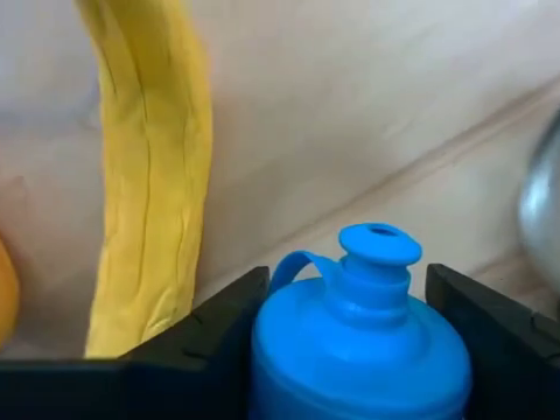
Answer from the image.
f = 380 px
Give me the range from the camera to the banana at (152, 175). About 13.5 cm
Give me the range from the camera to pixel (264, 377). About 6.9 cm
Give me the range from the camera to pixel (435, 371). About 6.7 cm
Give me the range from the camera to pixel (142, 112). About 12.4 cm
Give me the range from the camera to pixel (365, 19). About 14.6 cm
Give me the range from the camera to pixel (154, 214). About 13.7 cm
